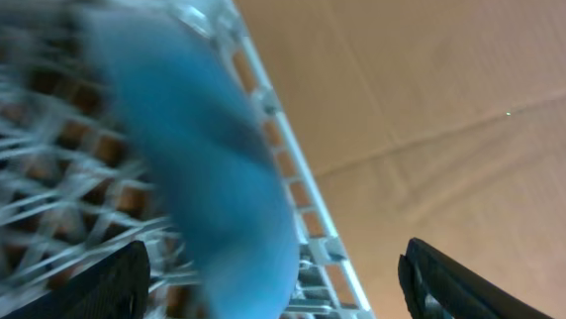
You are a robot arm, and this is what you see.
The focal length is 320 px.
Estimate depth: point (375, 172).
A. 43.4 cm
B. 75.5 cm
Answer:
A
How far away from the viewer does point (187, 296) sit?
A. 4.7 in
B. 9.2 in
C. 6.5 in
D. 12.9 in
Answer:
D
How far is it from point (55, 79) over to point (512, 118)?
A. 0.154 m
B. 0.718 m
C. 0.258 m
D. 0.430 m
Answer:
D
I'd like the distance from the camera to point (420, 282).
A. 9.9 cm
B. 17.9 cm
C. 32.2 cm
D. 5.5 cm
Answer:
A
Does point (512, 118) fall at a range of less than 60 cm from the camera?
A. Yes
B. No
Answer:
A
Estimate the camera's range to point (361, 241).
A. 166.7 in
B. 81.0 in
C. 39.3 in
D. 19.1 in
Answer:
D
